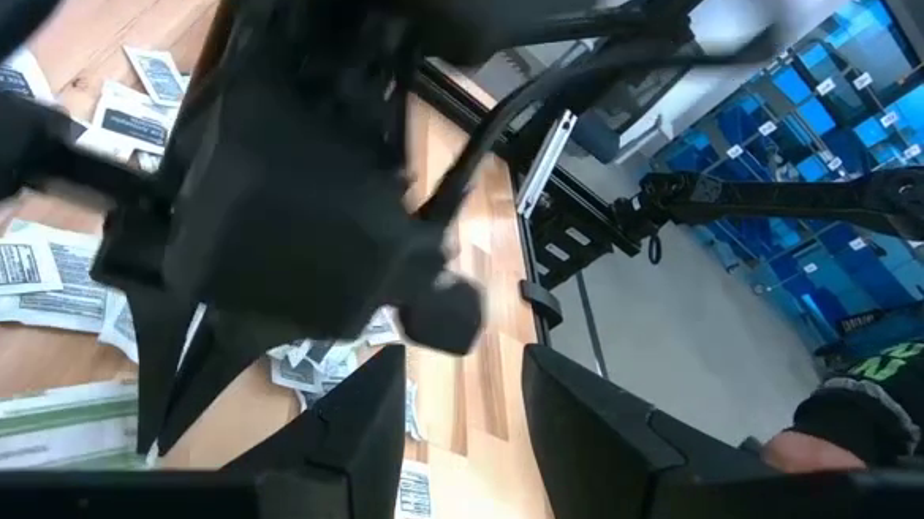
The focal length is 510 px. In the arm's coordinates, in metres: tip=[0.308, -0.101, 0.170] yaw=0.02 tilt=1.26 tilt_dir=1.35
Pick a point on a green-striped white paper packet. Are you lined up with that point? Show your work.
Green-striped white paper packet: pixel (64, 428)
Going straight down, the gripper lands: below the image
Error right in the image ≈ -0.072 m
Error up in the image ≈ 0.048 m
Image right, in the arm's axes = (cos(yaw), sin(yaw)) = (cos(0.02), sin(0.02)) = (1.000, 0.020)
Image up, in the arm's axes = (-sin(yaw), cos(yaw)) = (-0.020, 1.000)
Move = error right × image right + error up × image up = -0.072 × (1.000, 0.020) + 0.048 × (-0.020, 1.000) = (-0.073, 0.047) m
Target = tip + move = (0.308, -0.101) + (-0.073, 0.047) = (0.235, -0.054) m
Length of the move = √((-0.073)² + 0.047²) = 0.087 m
Lined up (within 0.02 m)? 0.087 ≥ 0.02, so no
